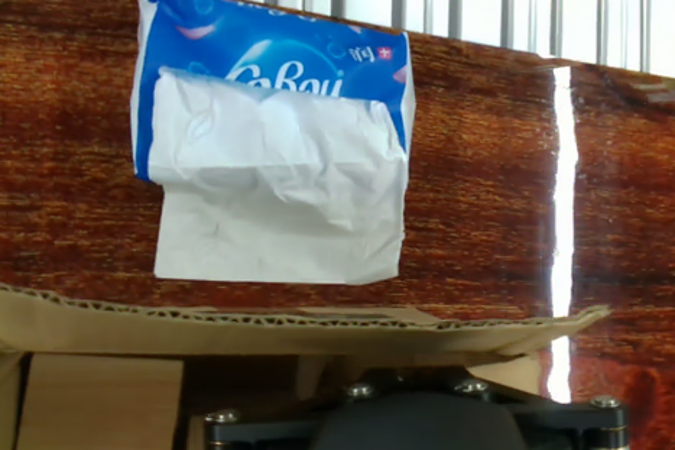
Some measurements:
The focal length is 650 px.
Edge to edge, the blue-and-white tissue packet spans 138 mm.
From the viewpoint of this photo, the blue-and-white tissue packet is 337 mm away.
